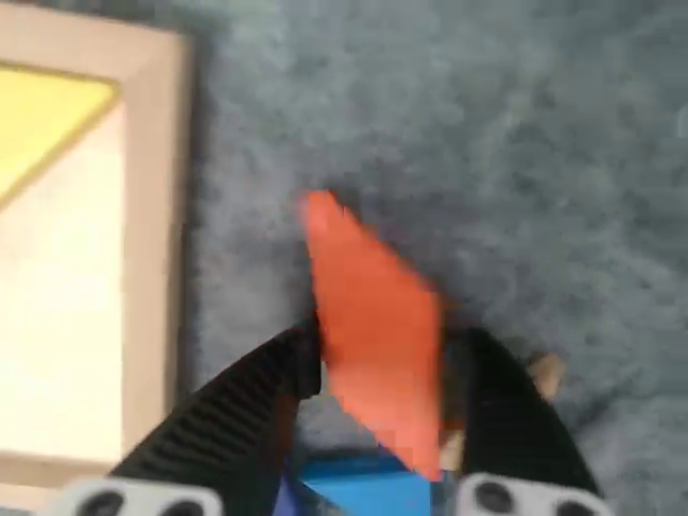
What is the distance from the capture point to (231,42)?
91 millimetres

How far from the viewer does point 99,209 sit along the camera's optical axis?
0.102 meters

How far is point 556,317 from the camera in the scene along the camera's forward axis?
0.374 feet

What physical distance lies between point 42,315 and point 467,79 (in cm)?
10.7

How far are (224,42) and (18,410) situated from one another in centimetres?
10.6

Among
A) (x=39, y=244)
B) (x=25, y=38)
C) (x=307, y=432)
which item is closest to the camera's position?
(x=25, y=38)

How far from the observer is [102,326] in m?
0.114

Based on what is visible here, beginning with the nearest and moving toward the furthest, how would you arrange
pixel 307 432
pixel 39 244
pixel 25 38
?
pixel 25 38, pixel 39 244, pixel 307 432

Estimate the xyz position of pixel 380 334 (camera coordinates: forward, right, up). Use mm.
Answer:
(105, 6, -17)

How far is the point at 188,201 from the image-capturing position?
104 mm

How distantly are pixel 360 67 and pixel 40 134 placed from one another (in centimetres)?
6.1

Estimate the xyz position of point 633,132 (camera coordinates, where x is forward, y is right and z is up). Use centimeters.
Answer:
(9.7, 5.6, 2.5)

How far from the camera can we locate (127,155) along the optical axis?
9.3cm

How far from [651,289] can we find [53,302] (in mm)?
137

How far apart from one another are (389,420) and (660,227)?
7.3 cm

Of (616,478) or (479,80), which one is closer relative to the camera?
(479,80)

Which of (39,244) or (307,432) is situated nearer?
(39,244)

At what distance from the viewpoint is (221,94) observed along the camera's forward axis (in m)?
0.095

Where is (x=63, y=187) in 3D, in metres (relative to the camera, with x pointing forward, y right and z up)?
(0.101, -0.060, 0.015)

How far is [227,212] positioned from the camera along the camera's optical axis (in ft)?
0.344

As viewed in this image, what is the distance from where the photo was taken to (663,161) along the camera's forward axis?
0.325ft

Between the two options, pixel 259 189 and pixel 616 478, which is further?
pixel 616 478
